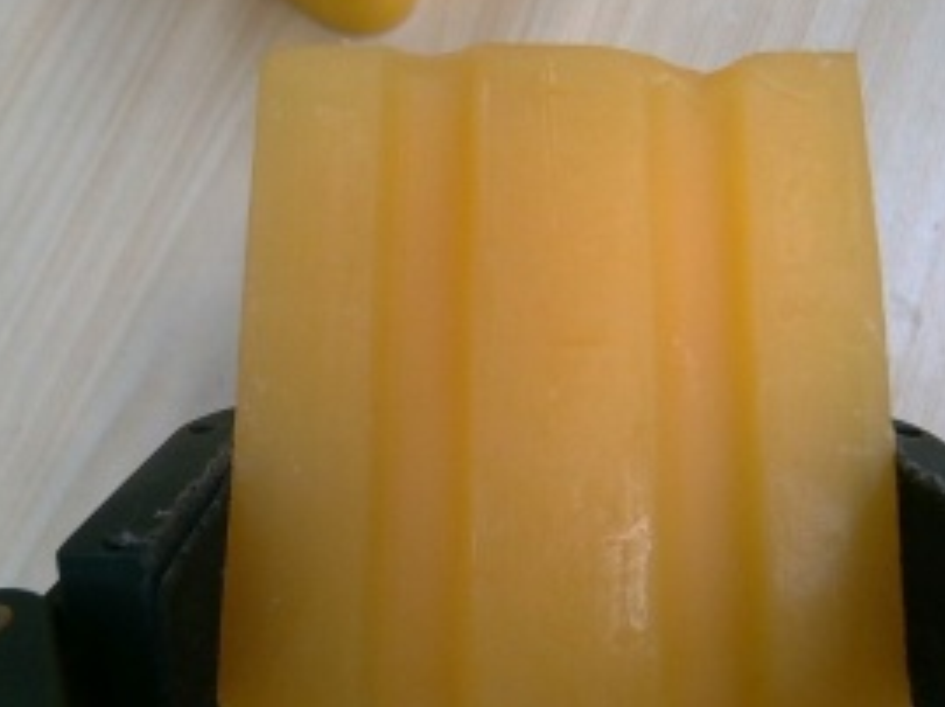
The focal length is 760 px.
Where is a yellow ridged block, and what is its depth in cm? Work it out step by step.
Pixel: (565, 621)
Opposite edges: (239, 435), (890, 435)
Size in the image = 890 - 239 = 651 px
Physical size ≈ 6.6 cm
Depth = focal length × physical size / size in the image = 760 × 6.6 / 651 = 7.7 cm
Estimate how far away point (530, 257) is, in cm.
7.9
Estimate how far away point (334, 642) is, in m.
0.074
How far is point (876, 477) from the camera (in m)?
0.076
